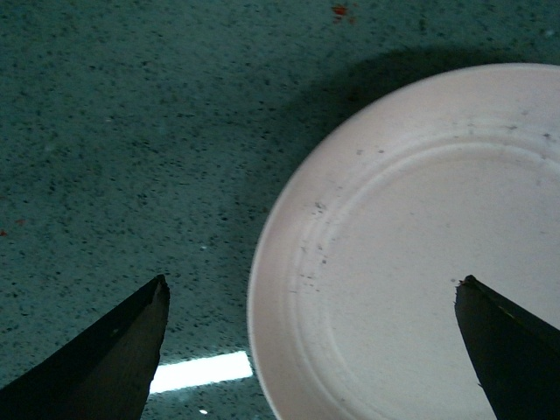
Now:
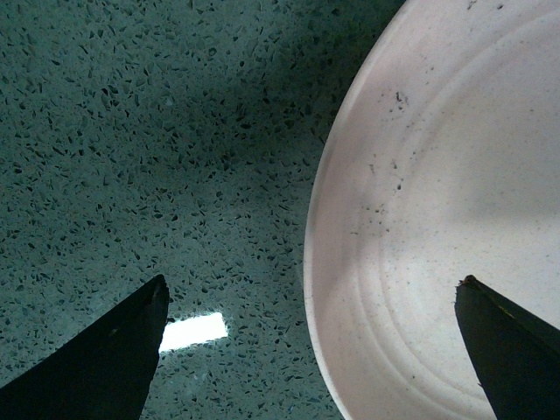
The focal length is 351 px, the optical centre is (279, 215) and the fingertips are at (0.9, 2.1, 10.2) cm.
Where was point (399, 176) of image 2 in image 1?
[323, 254]
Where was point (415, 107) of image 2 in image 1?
[331, 211]
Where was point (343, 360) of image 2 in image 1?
[283, 381]
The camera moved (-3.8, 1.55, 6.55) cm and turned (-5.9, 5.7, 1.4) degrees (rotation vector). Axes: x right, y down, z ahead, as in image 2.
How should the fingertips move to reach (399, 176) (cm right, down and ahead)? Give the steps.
In image 1: (323, 254)
Lens distortion: small
Without the rotation = (323, 254) rotated by (5.9, -5.7, -1.4) degrees = (288, 217)
Parallax in x = 288 - 399 = -111 px
Pixels from centre = 288 - 279 = 9 px
Depth = (focal length · move right - pixels from centre · move ahead) / parallax = (351 · (-3.8) - 9 · 6.55) / (-111) = (-1333.8 - 58.95) / (-111) = -1392.75 / (-111) = 12.5 cm
Right of the camera = (x - centre x) · depth / focal length = (399 - 279) · 12.5 / 351 = 4.3 cm
Down from the camera = (y - centre y) · depth / focal length = (176 - 215) · 12.5 / 351 = -1.4 cm
Offset = (right, down, depth) - fingertips = (4.3, -1.4, 12.5) - (0.9, 2.1, 10.2) = (3.4, -3.5, 2.3) cm
Would closing now pinch that exact spot? no
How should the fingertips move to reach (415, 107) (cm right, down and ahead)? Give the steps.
In image 1: (331, 211)
Lens distortion: small
Without the rotation = (331, 211) rotated by (5.9, -5.7, -1.4) degrees = (295, 174)
Parallax in x = 295 - 415 = -120 px
Pixels from centre = 295 - 279 = 16 px
Depth = (focal length · move right - pixels from centre · move ahead) / parallax = (351 · (-3.8) - 16 · 6.55) / (-120) = (-1333.8 - 104.8) / (-120) = -1438.6 / (-120) = 12.0 cm
Right of the camera = (x - centre x) · depth / focal length = (415 - 279) · 12.0 / 351 = 4.6 cm
Down from the camera = (y - centre y) · depth / focal length = (107 - 215) · 12.0 / 351 = -3.7 cm
Offset = (right, down, depth) - fingertips = (4.6, -3.7, 12.0) - (0.9, 2.1, 10.2) = (3.7, -5.8, 1.8) cm
Would closing now pinch that exact spot? no
